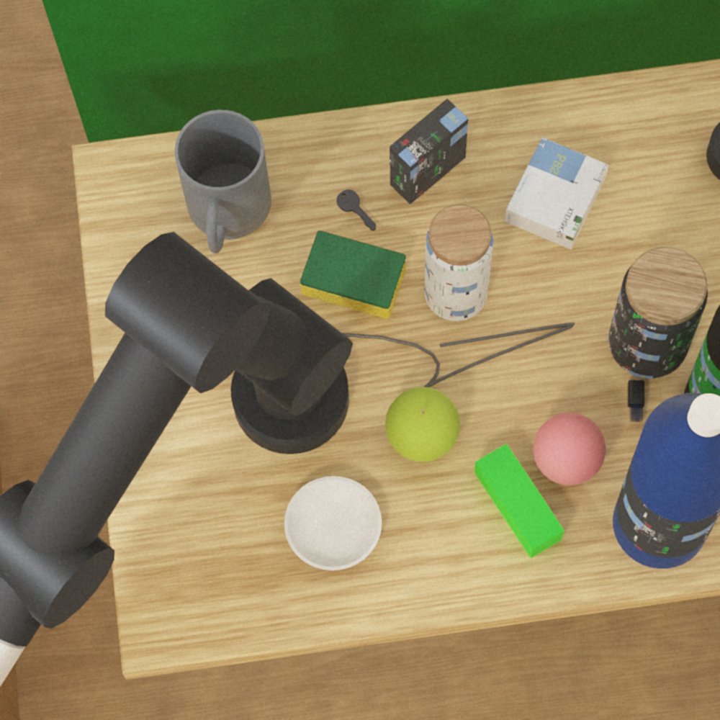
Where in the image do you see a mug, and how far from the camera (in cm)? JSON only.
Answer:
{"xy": [222, 163], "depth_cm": 193.4}

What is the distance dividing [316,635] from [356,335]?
293mm

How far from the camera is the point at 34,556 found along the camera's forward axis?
1.56 metres

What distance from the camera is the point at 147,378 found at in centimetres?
146.3

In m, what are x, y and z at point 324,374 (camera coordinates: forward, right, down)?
(1.705, -0.031, 0.012)

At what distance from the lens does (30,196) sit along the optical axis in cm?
276.9

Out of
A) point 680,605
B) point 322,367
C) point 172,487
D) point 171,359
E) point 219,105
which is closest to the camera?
point 171,359

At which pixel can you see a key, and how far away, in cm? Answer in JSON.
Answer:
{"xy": [353, 206], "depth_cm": 191.6}

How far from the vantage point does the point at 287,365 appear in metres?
1.65

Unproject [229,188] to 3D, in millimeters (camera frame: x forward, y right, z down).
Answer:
(1807, -121, -160)

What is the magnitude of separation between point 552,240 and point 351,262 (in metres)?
0.20

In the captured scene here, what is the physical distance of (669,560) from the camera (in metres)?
1.76

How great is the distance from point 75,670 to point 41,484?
102.7cm

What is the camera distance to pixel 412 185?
6.174 feet

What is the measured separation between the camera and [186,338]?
1420 millimetres

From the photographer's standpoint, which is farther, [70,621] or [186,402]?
[70,621]

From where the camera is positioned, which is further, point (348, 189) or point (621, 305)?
point (348, 189)

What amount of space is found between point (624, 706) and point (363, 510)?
2.719 feet

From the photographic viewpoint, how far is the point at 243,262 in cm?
190.2
